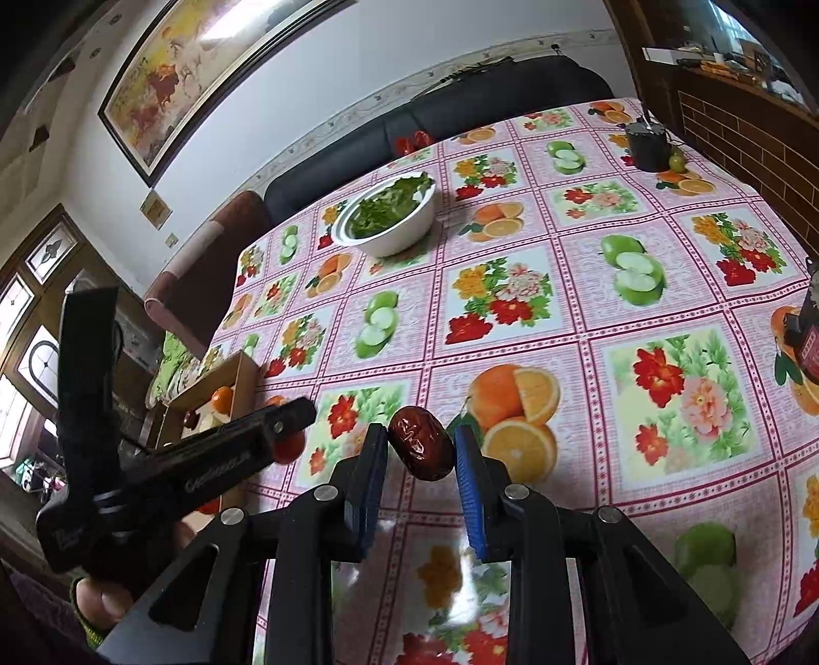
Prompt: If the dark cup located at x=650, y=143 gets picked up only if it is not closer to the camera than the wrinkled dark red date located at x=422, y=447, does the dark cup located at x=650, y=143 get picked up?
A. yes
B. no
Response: A. yes

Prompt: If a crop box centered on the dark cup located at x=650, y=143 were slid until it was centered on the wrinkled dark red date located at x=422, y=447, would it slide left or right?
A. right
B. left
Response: B. left

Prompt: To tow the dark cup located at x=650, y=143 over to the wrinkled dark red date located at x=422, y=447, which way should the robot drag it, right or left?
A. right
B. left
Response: B. left

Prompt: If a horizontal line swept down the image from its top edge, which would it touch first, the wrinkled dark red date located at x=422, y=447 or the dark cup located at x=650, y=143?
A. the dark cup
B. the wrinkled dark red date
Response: A. the dark cup

